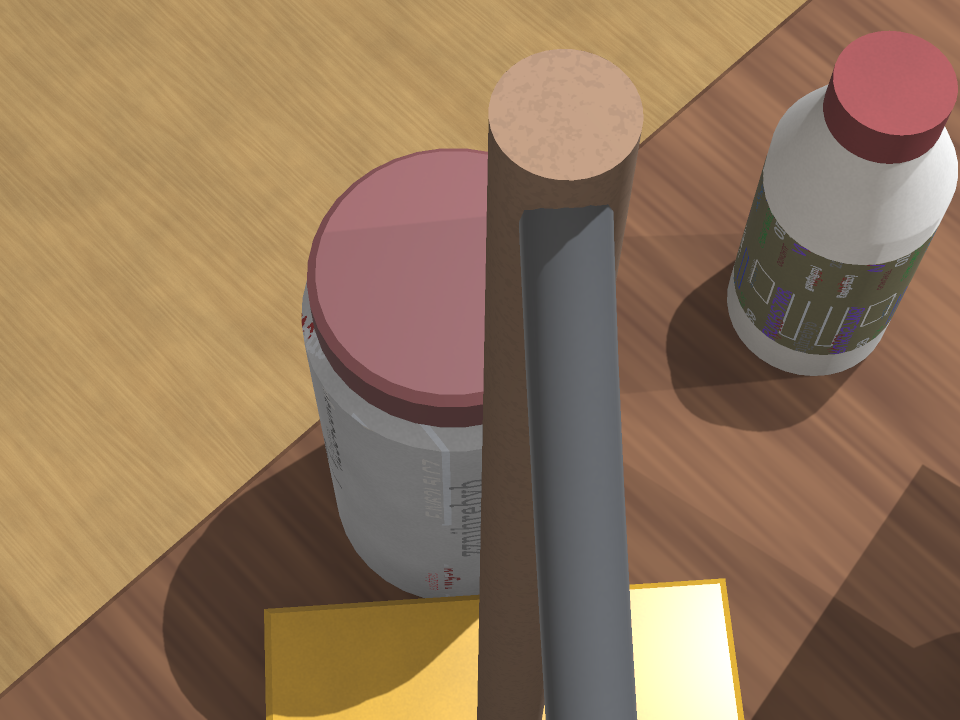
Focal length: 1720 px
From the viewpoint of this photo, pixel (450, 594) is 0.468 m away.
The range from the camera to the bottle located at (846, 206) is 0.431 m.
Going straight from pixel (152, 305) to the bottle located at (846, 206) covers 0.964 m.
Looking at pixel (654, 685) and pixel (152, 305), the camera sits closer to pixel (654, 685).
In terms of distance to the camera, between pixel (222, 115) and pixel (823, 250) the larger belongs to pixel (222, 115).
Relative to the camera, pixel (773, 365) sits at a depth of 0.511 m.
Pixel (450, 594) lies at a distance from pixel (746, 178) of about 0.167 m.
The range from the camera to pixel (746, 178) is 0.539 m.
